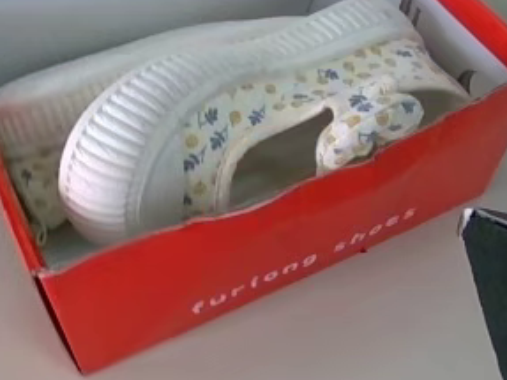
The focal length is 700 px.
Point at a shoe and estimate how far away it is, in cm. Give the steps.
Location: (170, 147)
Edge pixels: (61, 175), (430, 58)
Apparent size = √((430 − 61)² + (175 − 58)²) = 387 px
True size ≈ 14.6 cm
Distance from the camera = focal length × true size ÷ apparent size = 700 × 14.6 ÷ 387 = 26.4 cm
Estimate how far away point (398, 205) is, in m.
0.27
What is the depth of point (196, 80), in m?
0.25
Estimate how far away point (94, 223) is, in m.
0.24
